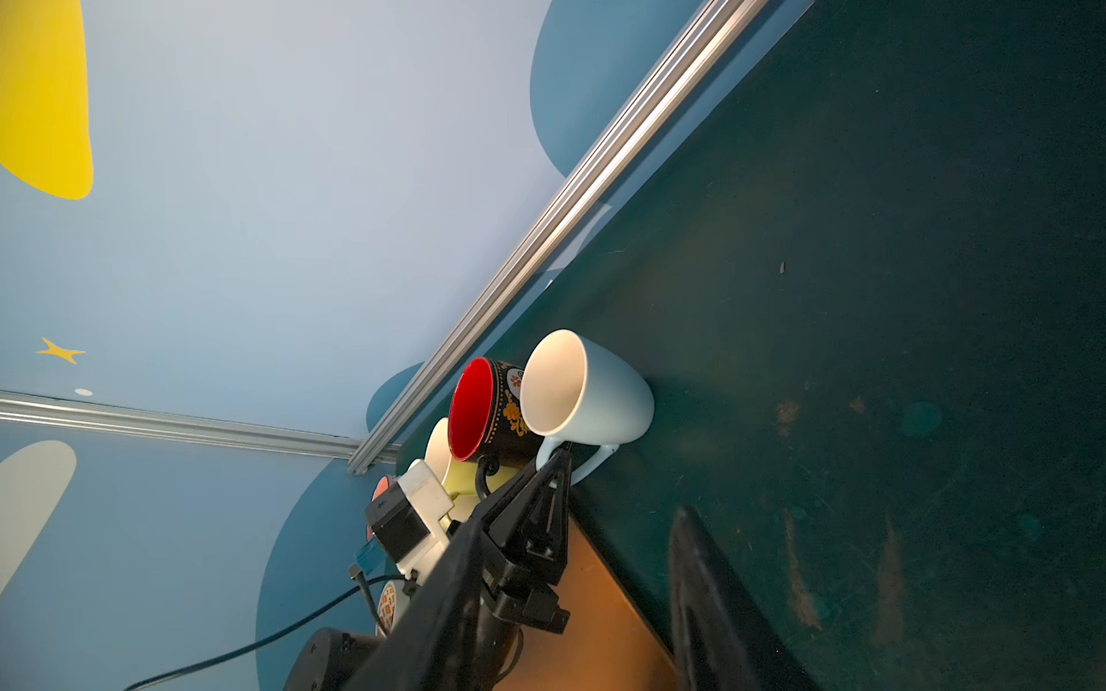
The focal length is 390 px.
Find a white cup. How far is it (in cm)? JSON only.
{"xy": [585, 397], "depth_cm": 30.1}
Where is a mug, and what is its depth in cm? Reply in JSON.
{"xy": [489, 430], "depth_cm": 37.7}
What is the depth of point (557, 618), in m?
0.266
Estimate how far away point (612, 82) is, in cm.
39.8
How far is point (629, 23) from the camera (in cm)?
36.1
